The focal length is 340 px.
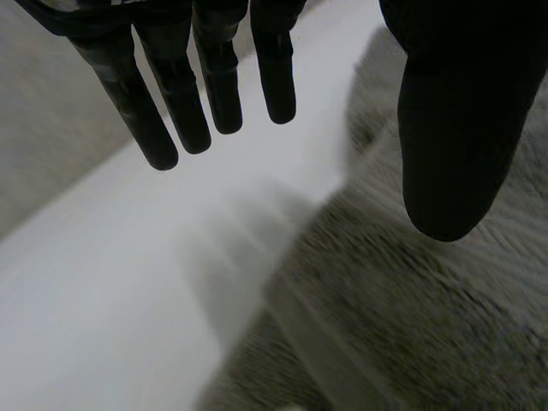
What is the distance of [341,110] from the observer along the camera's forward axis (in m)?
0.30

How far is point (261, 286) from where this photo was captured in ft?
0.63

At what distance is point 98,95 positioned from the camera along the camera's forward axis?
532 millimetres

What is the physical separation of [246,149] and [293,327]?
0.678ft

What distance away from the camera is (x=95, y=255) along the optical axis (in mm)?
321

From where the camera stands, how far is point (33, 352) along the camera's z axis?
254 millimetres

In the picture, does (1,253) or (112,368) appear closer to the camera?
(112,368)

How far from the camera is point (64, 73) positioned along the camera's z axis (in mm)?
500

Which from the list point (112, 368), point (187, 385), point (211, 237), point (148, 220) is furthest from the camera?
point (148, 220)

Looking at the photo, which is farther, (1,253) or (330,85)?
(1,253)

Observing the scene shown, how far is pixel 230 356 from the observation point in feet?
0.55

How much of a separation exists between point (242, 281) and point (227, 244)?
0.132 ft

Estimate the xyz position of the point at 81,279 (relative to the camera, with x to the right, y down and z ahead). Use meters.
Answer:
(-0.174, 0.064, 0.301)

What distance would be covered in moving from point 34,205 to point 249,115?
15.92 inches

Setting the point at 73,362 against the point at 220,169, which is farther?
the point at 220,169

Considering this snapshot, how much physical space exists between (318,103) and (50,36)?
418 millimetres

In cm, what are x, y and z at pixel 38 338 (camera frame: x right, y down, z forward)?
(-18.8, 10.4, 26.5)

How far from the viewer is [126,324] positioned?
0.739 ft

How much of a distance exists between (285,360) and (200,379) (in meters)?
0.05

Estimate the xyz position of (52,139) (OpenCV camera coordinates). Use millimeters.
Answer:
(-349, -107, 523)

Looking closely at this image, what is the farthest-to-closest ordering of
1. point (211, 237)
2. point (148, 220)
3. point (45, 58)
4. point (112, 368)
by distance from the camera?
point (45, 58)
point (148, 220)
point (211, 237)
point (112, 368)

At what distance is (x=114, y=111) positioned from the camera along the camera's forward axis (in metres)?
0.55

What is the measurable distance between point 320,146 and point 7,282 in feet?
1.30
